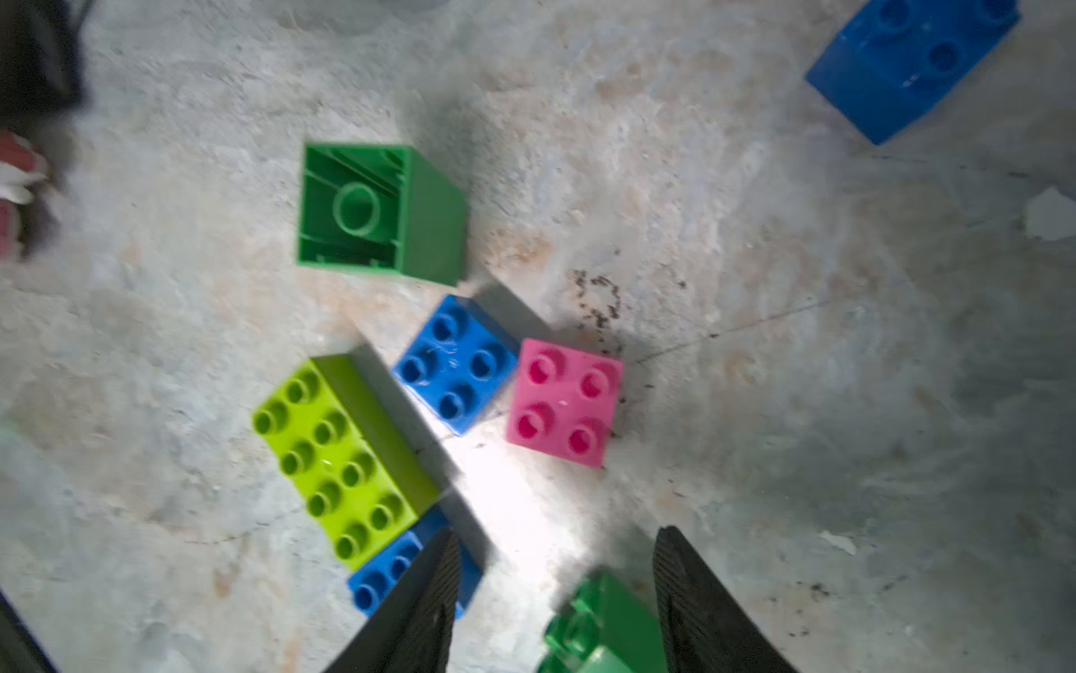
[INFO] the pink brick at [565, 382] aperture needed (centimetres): 3.1
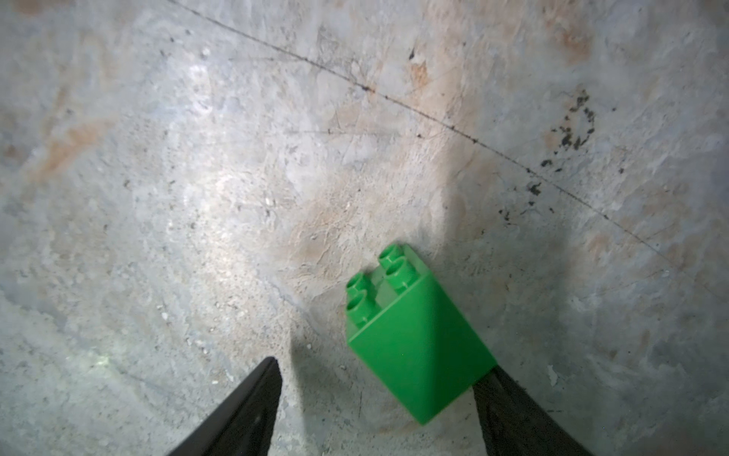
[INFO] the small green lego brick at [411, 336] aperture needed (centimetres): 3.2
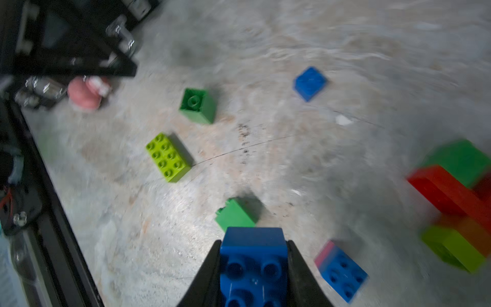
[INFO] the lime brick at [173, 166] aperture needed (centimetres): 3.3
